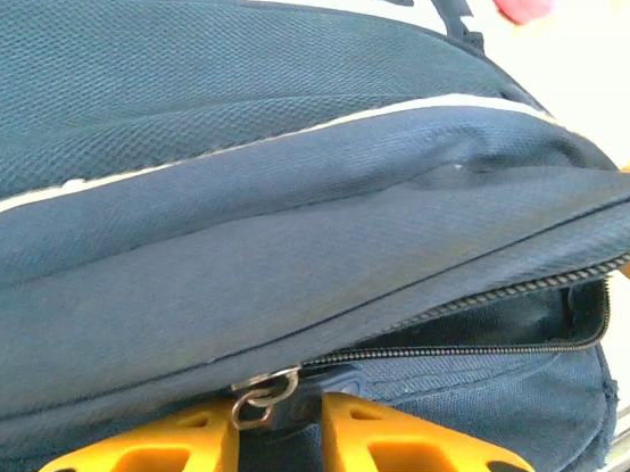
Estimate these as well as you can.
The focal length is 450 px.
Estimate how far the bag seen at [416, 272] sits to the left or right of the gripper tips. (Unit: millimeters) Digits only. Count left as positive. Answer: -24
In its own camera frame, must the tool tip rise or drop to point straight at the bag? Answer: up
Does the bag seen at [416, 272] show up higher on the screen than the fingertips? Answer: yes
